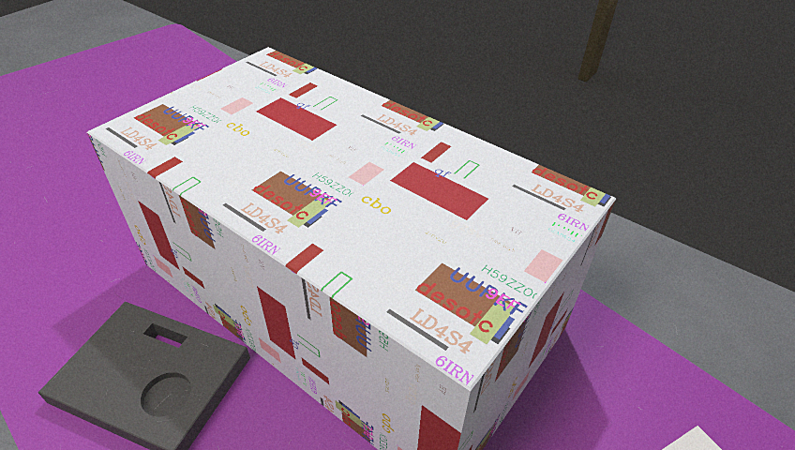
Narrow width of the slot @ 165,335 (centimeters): 0.8
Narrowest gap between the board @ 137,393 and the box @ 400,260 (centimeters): 0.4
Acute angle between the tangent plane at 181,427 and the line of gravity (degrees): 89
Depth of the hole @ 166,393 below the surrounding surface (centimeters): 0.5
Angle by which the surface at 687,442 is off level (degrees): 0
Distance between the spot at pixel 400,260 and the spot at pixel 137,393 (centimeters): 16.2
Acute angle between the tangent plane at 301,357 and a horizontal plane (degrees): 90
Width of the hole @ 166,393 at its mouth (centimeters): 2.5
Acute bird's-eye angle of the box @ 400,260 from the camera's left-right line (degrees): 38
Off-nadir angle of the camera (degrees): 46
